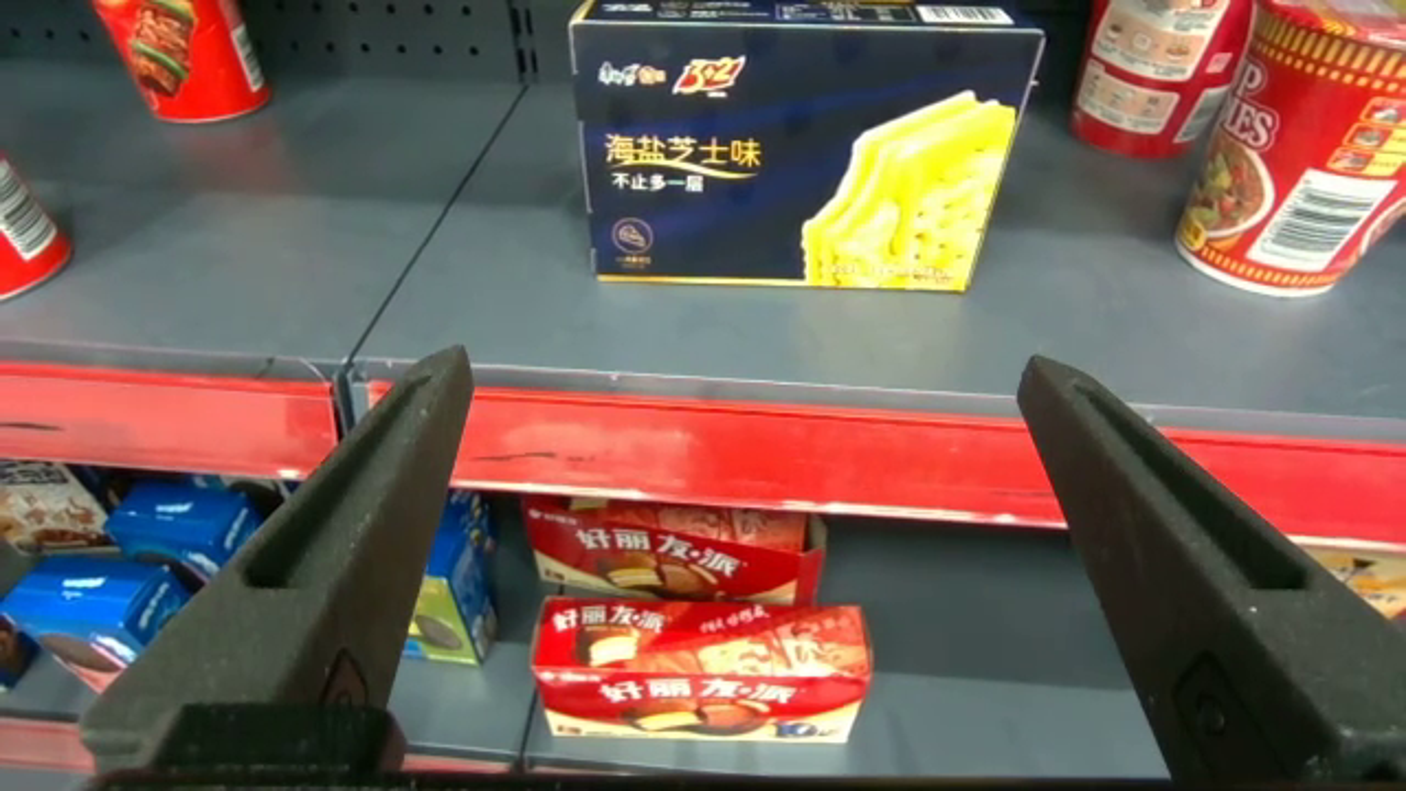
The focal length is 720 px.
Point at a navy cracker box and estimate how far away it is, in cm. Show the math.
Location: (802, 143)
Endpoints: (581, 134), (1009, 150)
Span in pixels = √((1009 − 581)² + (150 − 134)²) = 428 px
Physical span ≈ 16.7 cm
Depth = focal length × physical span / span in pixels = 720 × 16.7 / 428 = 28.1 cm
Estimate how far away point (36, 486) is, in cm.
61.8
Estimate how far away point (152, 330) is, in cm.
28.7
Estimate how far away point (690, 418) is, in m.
0.27
